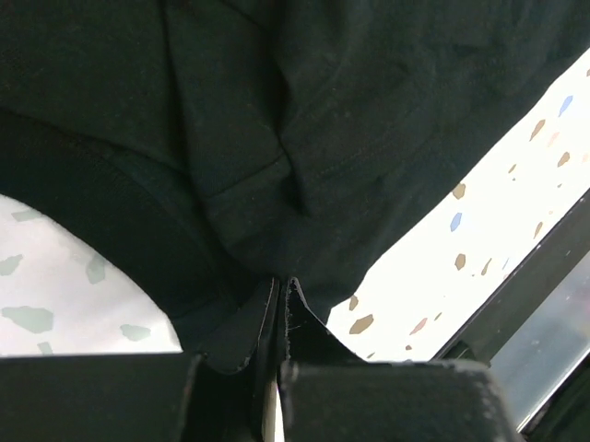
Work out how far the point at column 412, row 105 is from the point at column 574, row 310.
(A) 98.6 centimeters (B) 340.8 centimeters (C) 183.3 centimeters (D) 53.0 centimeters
D
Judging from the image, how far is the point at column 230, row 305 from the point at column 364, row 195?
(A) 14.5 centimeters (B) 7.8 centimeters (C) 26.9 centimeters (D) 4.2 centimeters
B
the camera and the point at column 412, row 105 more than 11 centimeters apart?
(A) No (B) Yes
B
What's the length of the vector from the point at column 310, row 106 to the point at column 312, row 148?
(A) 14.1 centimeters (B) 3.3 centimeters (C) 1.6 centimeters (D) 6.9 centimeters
C
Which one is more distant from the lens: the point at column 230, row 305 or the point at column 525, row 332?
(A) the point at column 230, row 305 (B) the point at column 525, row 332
B
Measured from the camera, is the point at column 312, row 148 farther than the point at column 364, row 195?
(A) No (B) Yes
A
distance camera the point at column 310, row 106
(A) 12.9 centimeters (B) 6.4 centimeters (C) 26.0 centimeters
A
